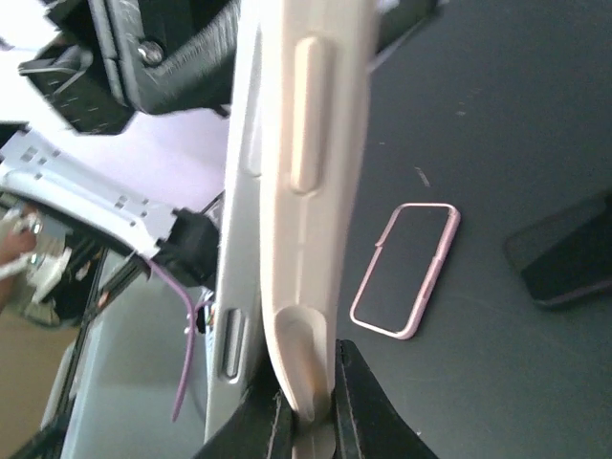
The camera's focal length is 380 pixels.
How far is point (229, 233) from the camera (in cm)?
6.7
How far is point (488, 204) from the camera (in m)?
0.38
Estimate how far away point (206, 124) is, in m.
0.74
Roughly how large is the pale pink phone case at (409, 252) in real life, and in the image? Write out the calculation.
Real span ≈ 15.3 cm
Edge pixels: (378, 332), (429, 203)
Span in pixels = √((429 - 378)² + (332 - 203)²) = 139 px
